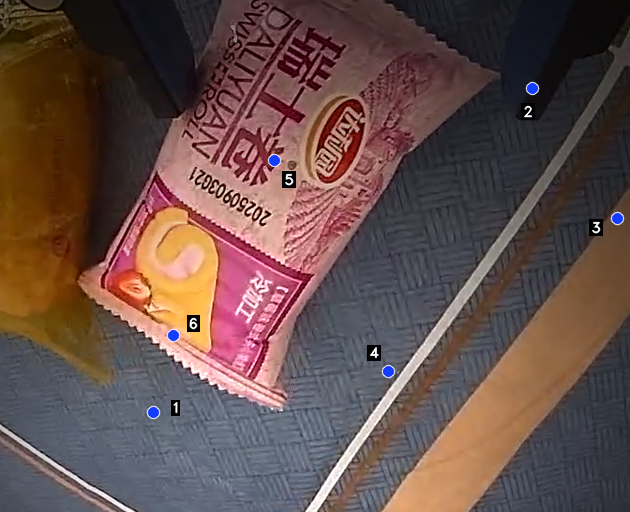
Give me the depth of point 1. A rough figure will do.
18cm
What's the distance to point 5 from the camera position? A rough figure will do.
12cm
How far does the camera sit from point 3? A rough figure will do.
13cm
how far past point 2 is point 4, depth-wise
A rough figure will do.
7cm
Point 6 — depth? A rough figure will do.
13cm
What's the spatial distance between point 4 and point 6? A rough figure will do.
6cm
